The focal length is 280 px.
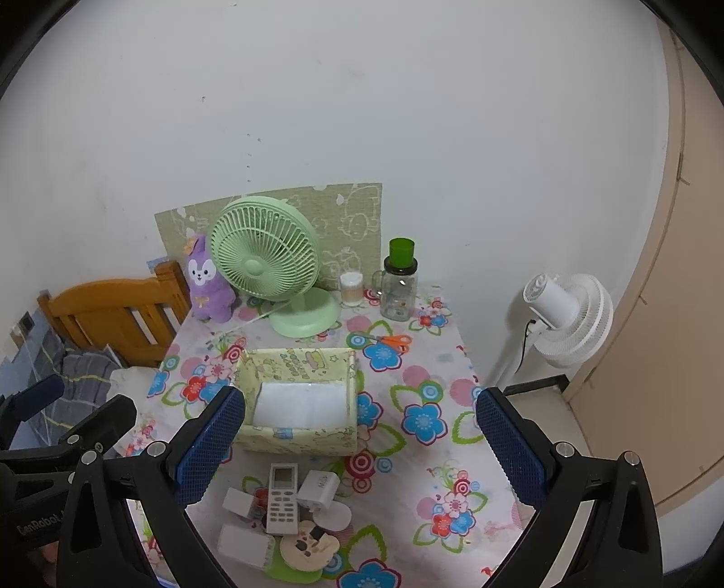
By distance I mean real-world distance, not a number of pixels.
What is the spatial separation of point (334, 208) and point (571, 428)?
147.7 cm

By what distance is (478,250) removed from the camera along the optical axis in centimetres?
69.7

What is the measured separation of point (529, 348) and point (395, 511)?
0.64m

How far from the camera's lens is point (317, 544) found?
275 mm

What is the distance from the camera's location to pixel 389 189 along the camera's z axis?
588 mm

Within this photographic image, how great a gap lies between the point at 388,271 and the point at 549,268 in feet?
1.89

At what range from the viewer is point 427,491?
0.35 meters

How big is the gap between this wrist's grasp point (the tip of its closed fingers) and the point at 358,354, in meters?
0.44

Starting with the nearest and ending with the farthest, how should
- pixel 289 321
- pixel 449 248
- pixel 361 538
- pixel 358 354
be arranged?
pixel 361 538
pixel 358 354
pixel 289 321
pixel 449 248

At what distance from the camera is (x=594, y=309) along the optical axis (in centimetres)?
53.6

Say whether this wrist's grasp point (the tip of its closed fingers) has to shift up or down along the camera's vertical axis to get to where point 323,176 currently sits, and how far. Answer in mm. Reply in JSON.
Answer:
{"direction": "up", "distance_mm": 330}

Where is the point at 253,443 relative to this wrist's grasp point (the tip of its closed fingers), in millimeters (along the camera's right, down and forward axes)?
(-161, 164, 235)

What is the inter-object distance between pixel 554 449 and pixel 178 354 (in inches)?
28.19

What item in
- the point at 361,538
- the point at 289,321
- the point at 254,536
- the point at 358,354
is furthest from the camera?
the point at 289,321

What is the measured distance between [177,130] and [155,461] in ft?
2.27

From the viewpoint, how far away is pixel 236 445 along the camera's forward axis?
40.6cm

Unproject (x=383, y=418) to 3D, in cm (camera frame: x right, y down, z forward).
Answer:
(4.0, 18.6, 45.2)

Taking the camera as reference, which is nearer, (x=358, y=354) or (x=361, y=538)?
(x=361, y=538)

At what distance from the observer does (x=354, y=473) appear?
0.38m

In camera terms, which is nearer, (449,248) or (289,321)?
(289,321)

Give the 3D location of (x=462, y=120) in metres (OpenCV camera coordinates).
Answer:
(0.225, -0.417, 0.478)

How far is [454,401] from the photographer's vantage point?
46.9cm

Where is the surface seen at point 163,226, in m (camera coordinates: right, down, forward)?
(-0.525, -0.222, 0.584)

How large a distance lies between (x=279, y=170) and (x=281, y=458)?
1.870ft

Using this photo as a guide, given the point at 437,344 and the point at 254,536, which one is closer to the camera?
the point at 254,536

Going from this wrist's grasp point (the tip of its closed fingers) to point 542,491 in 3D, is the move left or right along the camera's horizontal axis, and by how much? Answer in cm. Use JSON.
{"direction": "right", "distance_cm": 5.0}

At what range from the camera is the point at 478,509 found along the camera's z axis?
31.0cm
